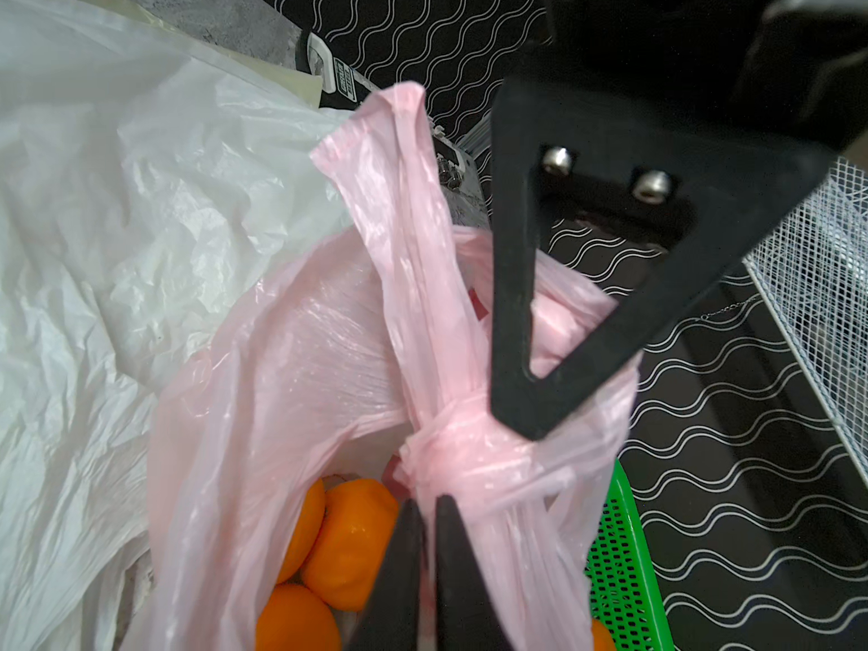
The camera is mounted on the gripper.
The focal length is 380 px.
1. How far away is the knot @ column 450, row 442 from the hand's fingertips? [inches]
0.7
